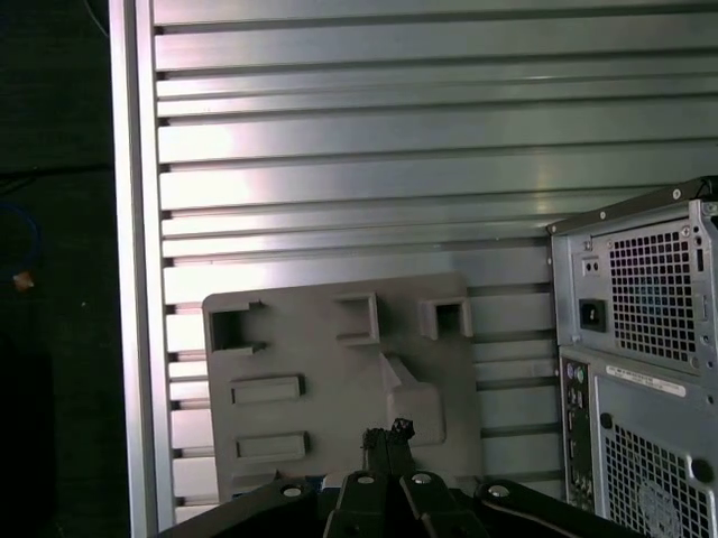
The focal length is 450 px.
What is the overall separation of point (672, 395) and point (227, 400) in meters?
0.304

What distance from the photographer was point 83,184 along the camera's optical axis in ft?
3.901

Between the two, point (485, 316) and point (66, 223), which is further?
point (66, 223)

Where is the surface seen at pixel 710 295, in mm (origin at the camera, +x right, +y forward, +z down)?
(166, 207, 10)

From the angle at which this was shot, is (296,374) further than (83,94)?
No

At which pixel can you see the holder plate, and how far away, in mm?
(337, 336), 357 mm

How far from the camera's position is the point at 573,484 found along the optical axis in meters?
0.348

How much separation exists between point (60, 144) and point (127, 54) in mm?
1041

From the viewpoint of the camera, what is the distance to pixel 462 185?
37.7cm

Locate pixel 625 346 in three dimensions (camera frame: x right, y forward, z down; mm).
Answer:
(181, 298, 49)

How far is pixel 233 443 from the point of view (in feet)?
1.143

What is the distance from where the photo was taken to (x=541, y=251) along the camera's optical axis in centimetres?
37.6

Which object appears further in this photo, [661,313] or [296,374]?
[296,374]

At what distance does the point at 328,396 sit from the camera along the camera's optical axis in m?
0.362

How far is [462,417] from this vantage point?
1.196 ft

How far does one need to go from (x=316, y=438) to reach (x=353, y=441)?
0.030 metres

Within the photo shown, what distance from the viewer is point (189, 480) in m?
0.364

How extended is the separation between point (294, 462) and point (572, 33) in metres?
0.434
